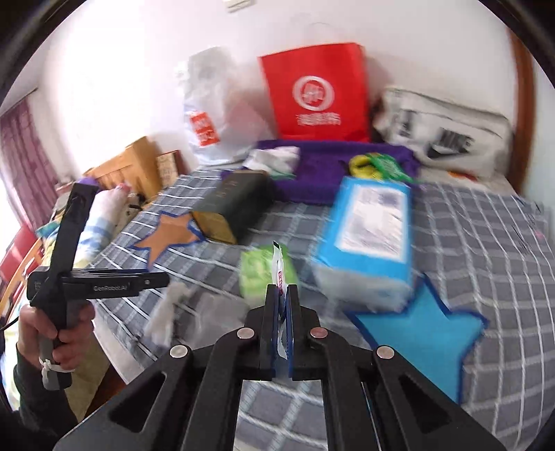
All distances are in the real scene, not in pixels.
- Please give distance of the spot at pixel (404, 278) from the spot at pixel (228, 343). Reply in plain English.
- Just about 15.2 cm.
- the depth at the spot at pixel (404, 278)? Reply in plain English.
- The depth is 15.8 cm.
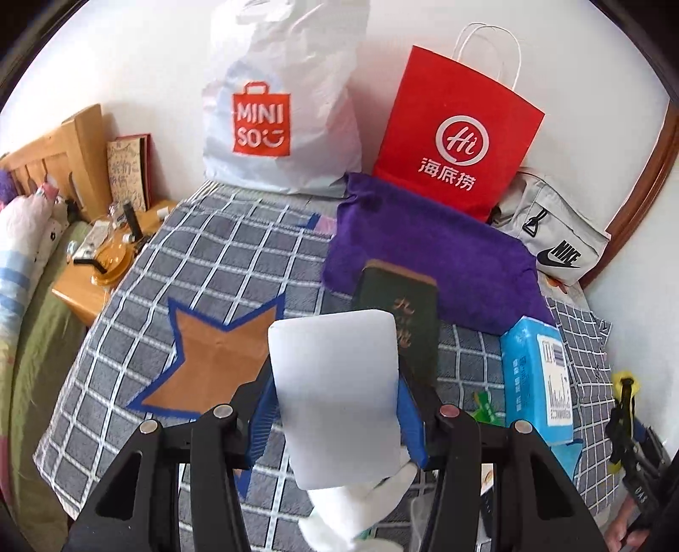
- Please give distance of the spot at pixel (131, 285) from the spot at pixel (330, 89). Reply in plain English.
- Just about 31.8 cm.
- the depth at the spot at pixel (539, 241)? Reply in plain English.
- The depth is 38.4 cm.
